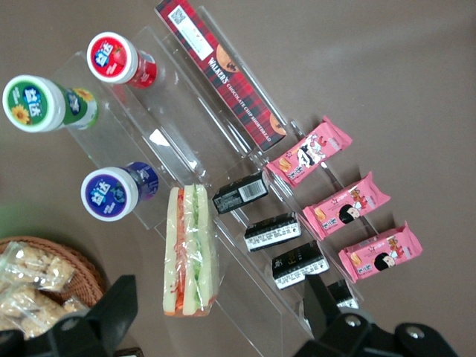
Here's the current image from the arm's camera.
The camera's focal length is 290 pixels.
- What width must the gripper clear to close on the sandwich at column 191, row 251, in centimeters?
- 5.5 centimeters
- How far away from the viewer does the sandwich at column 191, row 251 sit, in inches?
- 12.0 inches
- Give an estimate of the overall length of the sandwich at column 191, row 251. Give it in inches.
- 5.9 inches
